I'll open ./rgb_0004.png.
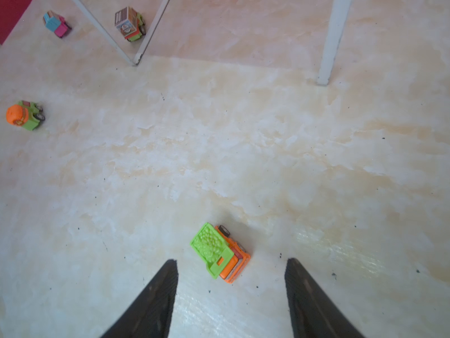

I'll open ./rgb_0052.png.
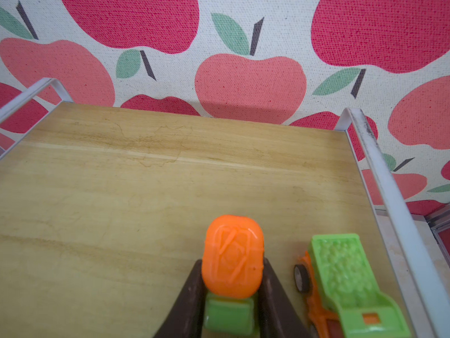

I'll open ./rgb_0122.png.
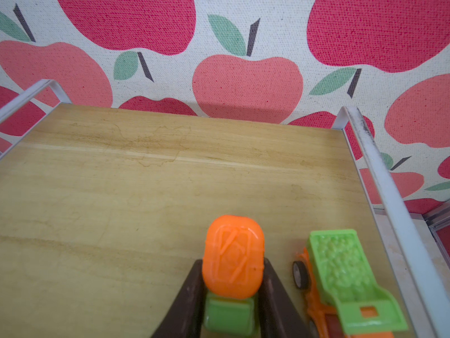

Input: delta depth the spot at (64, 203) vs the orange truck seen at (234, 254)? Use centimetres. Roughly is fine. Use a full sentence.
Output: How much farther the spot at (64, 203) is than the orange truck seen at (234, 254) from the camera: 6cm.
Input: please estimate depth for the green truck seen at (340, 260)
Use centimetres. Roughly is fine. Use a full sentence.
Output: From where the picture was taken, the green truck seen at (340, 260) is about 9cm away.
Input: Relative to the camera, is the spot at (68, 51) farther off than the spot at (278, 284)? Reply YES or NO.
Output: YES.
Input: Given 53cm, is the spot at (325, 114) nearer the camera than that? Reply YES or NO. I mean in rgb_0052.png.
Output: YES.
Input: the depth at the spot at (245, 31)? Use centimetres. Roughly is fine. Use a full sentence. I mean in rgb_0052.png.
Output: The depth of the spot at (245, 31) is 26cm.
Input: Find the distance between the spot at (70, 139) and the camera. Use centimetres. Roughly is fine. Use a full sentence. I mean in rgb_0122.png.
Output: The spot at (70, 139) appears at a camera distance of 17cm.
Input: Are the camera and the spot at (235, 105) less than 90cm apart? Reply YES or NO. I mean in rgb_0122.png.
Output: YES.
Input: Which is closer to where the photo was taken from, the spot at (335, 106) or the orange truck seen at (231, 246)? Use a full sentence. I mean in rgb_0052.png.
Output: Of the spot at (335, 106) and the orange truck seen at (231, 246), the camera is closer to the orange truck seen at (231, 246).
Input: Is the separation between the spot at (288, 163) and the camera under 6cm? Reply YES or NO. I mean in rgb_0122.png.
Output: NO.
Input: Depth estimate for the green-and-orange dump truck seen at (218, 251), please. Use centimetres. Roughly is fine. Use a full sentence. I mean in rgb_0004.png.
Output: From the lens, the green-and-orange dump truck seen at (218, 251) is about 17cm away.
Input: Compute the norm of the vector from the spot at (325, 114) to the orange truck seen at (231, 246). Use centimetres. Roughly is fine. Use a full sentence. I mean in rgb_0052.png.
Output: The distance separating the spot at (325, 114) and the orange truck seen at (231, 246) is roughly 34cm.
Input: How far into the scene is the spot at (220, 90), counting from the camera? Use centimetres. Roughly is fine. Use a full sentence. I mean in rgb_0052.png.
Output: The camera depth at the spot at (220, 90) is 33cm.
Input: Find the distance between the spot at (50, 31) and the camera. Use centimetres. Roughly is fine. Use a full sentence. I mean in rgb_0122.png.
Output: The spot at (50, 31) lies at roughly 29cm from the camera.
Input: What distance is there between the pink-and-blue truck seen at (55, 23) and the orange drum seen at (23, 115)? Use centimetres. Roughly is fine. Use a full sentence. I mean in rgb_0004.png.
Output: The actual distance between the pink-and-blue truck seen at (55, 23) and the orange drum seen at (23, 115) is close to 19cm.
